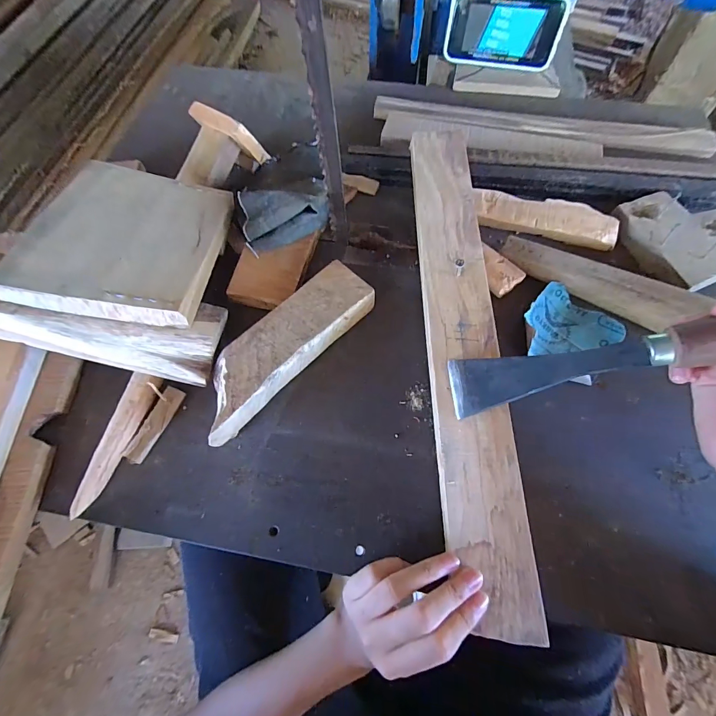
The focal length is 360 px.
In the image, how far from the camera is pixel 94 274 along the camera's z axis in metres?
0.282

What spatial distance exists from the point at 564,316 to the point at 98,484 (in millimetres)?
452

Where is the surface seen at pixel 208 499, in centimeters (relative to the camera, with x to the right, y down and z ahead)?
(-12.4, 11.7, 29.5)

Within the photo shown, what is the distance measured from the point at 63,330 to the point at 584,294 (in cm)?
47.8

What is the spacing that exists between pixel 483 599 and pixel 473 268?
27.0 centimetres

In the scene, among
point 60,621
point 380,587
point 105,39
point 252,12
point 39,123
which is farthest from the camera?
point 252,12

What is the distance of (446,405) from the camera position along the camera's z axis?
0.294 meters

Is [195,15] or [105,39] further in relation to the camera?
[195,15]

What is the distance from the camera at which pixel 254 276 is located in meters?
0.366

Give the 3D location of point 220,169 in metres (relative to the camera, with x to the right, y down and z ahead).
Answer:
(-0.157, -0.215, 0.406)

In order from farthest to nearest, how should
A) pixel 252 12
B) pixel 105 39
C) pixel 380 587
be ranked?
pixel 252 12, pixel 105 39, pixel 380 587

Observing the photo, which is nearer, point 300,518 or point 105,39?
point 300,518

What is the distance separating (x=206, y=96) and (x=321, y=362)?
459 millimetres

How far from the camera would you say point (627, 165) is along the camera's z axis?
421 millimetres

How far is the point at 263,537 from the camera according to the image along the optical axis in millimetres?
282

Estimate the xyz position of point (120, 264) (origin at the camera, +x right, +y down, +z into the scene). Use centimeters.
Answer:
(-19.6, -7.8, 29.4)

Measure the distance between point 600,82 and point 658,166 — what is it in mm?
1931

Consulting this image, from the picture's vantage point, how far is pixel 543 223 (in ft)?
1.286

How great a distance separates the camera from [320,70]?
24.2cm

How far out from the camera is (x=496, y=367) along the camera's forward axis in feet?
0.922

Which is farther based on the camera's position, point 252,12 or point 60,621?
point 252,12

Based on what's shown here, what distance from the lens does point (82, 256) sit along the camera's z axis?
288mm

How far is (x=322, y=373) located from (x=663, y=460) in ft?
1.002
